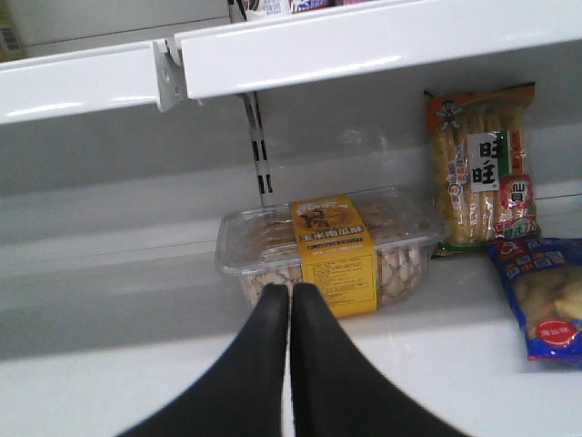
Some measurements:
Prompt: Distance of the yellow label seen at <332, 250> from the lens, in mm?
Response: 431 mm

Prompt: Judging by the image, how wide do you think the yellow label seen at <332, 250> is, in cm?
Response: 7.1 cm

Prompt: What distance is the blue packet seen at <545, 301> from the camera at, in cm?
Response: 40.5 cm

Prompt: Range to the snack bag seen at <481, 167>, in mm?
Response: 540 mm

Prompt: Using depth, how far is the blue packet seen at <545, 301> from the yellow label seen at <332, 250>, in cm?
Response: 19.4 cm

